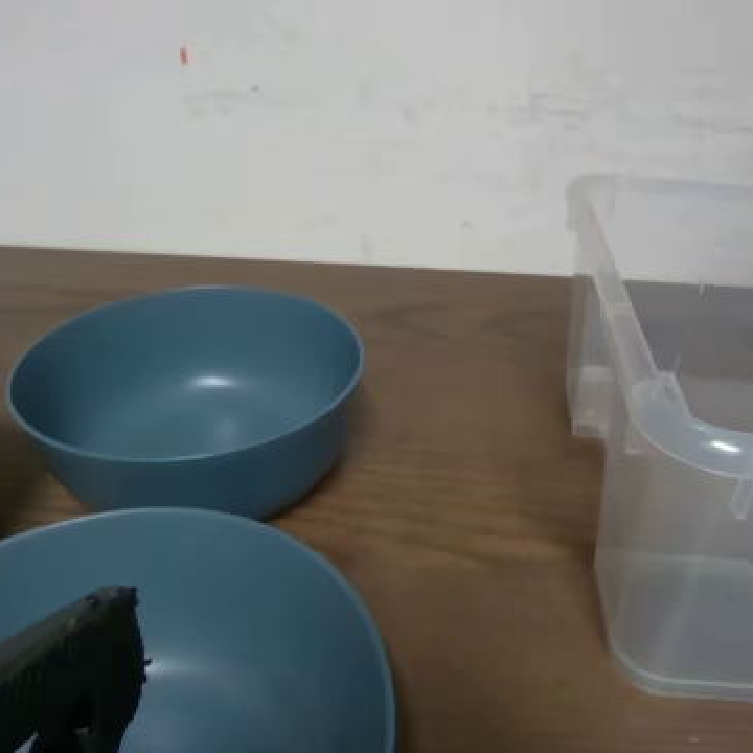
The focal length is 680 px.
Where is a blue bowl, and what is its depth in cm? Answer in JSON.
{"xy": [180, 394], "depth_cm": 40.1}
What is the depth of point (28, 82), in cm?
52.9
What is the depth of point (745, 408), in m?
0.44
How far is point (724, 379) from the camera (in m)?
0.47
